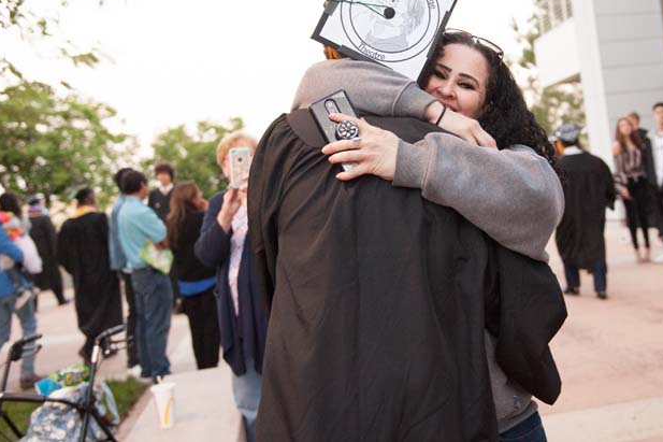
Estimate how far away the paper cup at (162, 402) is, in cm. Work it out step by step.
Endpoints: (163, 381), (162, 428)
Real size ≈ 24.0 cm
Size in pixels = √((163 − 162)² + (428 − 381)²) = 47 px
Focal length ≈ 720 px
Depth = focal length × real size / size in pixels = 720 × 24.0 / 47 = 367.7 cm
